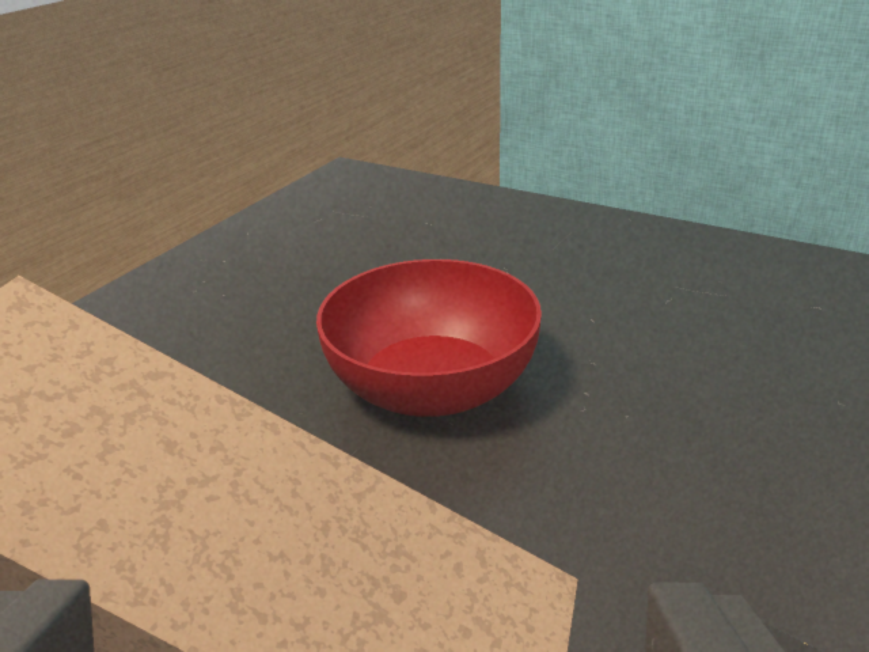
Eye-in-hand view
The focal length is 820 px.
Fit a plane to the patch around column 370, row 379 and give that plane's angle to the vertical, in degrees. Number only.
5
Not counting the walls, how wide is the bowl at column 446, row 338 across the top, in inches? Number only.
3.6
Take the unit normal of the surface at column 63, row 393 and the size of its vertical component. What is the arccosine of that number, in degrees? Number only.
27
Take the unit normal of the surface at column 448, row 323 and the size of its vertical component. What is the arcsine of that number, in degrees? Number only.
46
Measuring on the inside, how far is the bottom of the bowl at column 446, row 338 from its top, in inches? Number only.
1.3
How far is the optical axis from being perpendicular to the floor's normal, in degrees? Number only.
32
